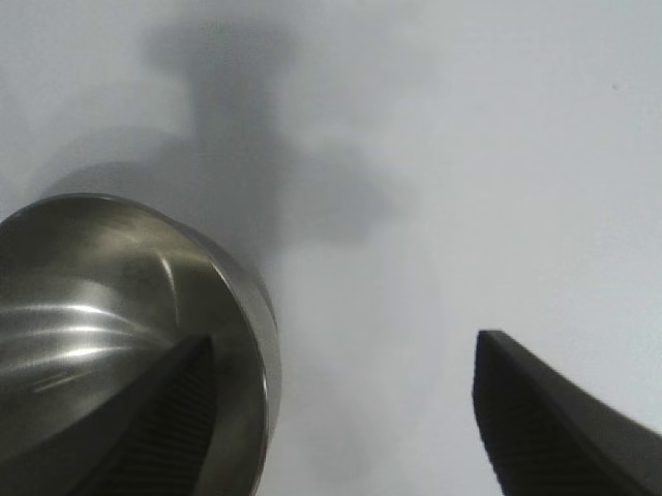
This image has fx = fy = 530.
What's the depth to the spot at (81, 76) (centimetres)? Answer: 38.1 centimetres
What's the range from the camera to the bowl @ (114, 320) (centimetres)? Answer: 35.1 centimetres
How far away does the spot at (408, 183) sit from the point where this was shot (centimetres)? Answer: 32.3 centimetres
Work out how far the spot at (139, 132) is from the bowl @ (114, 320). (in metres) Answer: 0.128 metres
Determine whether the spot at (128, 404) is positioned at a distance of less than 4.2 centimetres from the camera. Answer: Nope
